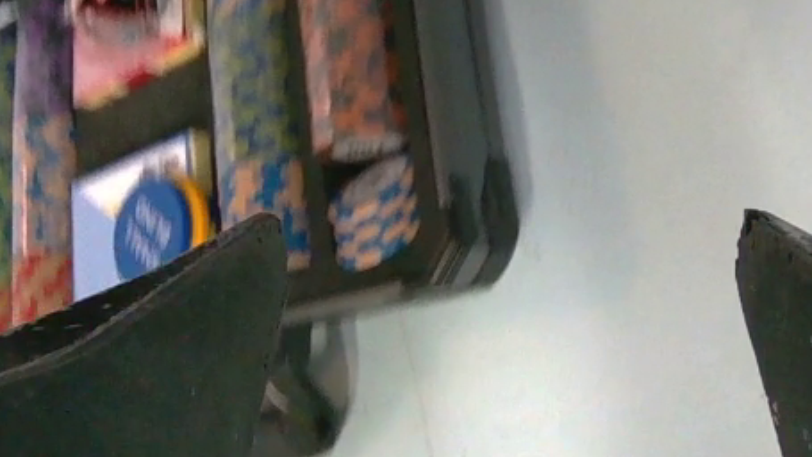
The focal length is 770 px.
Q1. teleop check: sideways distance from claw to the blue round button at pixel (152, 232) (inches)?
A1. Roughly 5.8 inches left for the blue round button at pixel (152, 232).

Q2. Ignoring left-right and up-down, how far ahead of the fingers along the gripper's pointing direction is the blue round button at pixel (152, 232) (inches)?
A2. 3.4 inches.

